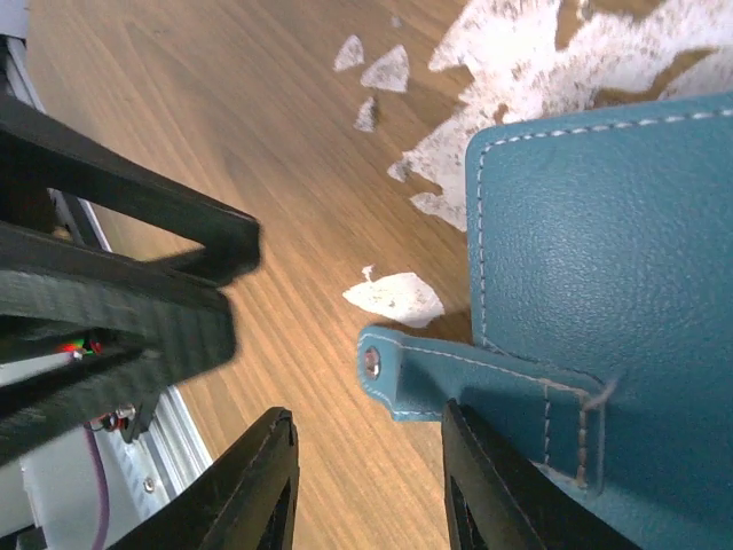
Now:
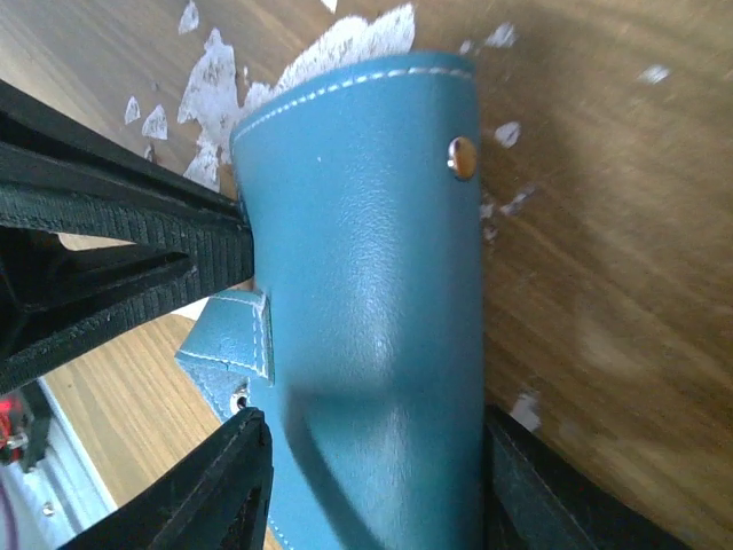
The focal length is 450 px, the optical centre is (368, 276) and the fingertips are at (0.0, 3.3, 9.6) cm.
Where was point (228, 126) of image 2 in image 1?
[527, 77]
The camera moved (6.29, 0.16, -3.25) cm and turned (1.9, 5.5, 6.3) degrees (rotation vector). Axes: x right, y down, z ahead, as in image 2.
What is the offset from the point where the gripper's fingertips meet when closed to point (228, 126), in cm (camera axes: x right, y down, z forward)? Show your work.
Same point in image 1: (527, 77)
Lens distortion: small
Corrected for the turn = (527, 77) rotated by (-1.9, -5.5, -6.3) degrees = (457, 86)
Parallax in x = 457 - 228 = 229 px
Pixels from centre = 457 - 368 = 89 px
Depth = (focal length · move right - pixels from centre · move ahead) / parallax = (450 · 6.29 - 89 · (-3.25)) / 229 = (2830.5 - (-289.25)) / 229 = 3119.75 / 229 = 13.6 cm
Right of the camera = (x - centre x) · depth / focal length = (228 - 368) · 13.6 / 450 = -4.2 cm
Down from the camera = (y - centre y) · depth / focal length = (126 - 276) · 13.6 / 450 = -4.5 cm
From the fingertips = (right, down, depth) - fingertips = (-4.2, -4.5, 13.6) - (0.0, 3.3, 9.6) = (-4.2, -7.8, 4.0) cm
Would the fingertips close on that exact spot? no
